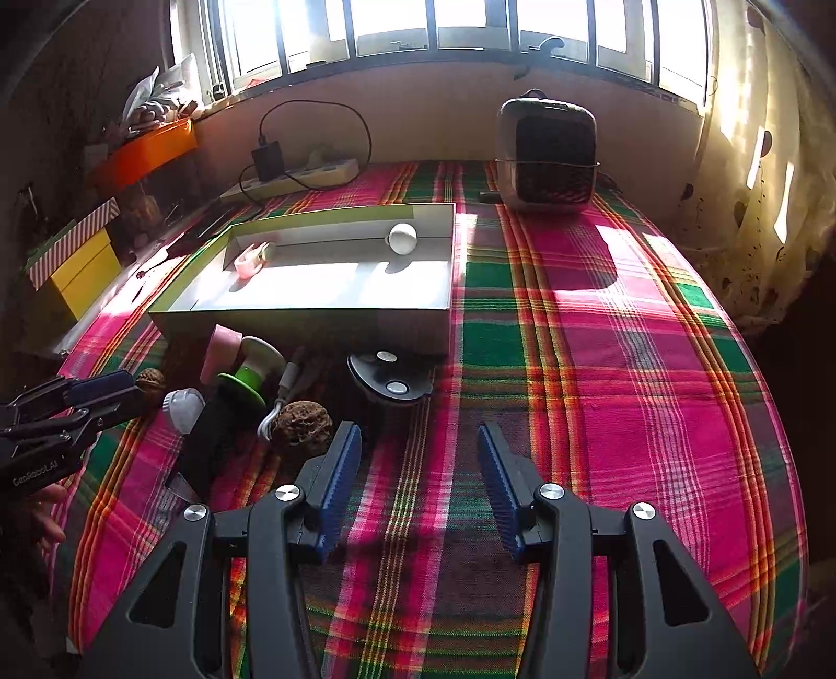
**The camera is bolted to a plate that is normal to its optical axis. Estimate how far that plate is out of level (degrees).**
45 deg

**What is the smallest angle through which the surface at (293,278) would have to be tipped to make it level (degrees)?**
2 deg

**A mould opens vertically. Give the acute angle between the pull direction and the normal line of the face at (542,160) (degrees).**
83 deg

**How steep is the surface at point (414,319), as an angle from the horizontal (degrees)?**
90 deg

